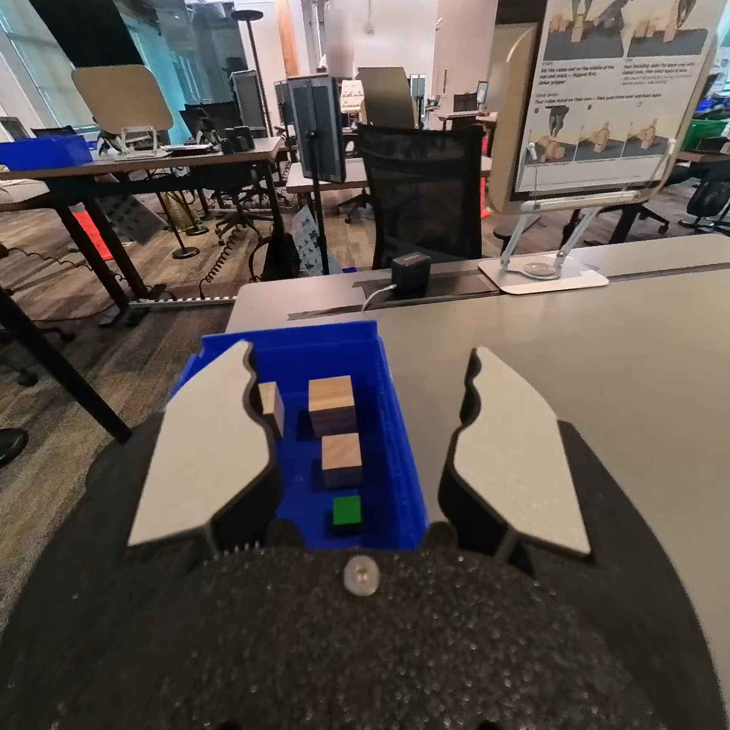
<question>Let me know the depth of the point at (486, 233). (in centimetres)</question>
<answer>296.6 centimetres</answer>
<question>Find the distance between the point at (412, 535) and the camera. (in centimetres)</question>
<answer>21.6 centimetres</answer>
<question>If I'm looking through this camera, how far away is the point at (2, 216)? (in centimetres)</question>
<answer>410.8 centimetres</answer>
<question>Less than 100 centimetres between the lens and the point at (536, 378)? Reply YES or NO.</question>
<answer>YES</answer>
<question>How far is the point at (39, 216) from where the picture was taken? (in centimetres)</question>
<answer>411.3 centimetres</answer>
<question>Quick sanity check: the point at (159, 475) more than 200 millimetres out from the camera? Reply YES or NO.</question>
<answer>NO</answer>
